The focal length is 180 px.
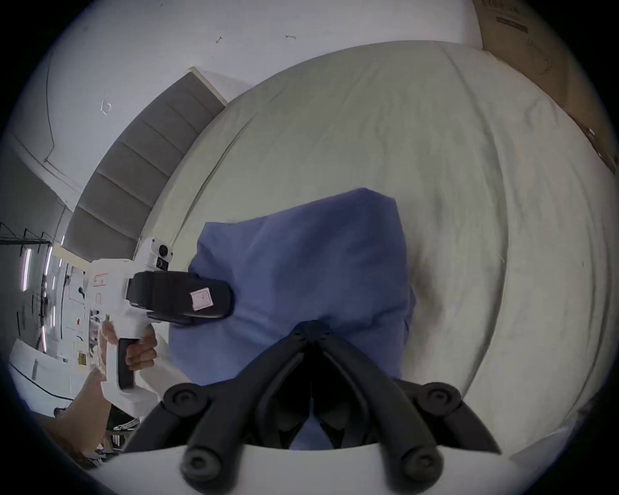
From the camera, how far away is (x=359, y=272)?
0.122 metres

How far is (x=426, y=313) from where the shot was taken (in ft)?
0.341

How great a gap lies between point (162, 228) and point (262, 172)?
14.19 inches

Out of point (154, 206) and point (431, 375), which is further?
point (154, 206)

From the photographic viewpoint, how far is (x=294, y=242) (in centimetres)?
14.8

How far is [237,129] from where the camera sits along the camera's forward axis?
415mm

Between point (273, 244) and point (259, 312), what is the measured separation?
2.55 inches

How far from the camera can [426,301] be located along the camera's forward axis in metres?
0.107

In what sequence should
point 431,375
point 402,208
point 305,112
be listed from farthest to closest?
point 305,112 > point 402,208 > point 431,375

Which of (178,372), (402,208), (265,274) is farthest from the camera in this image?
(178,372)

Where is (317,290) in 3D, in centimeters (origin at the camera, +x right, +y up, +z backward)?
(0.6, -3.2, -13.5)

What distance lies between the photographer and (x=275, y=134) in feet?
0.949

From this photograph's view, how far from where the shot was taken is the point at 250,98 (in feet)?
1.881

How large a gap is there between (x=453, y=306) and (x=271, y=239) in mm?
157

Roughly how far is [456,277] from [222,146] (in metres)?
0.539

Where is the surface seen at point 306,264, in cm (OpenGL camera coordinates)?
(-0.3, -1.3, -14.2)

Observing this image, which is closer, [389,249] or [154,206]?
[389,249]

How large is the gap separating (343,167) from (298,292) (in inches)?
5.44

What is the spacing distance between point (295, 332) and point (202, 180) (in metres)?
0.419

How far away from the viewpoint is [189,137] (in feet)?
2.303

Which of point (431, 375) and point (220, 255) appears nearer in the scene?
point (431, 375)

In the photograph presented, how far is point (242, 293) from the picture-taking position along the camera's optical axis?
6.84 inches

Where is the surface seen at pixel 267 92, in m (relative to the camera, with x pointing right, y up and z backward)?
(-0.151, 0.560, -0.494)
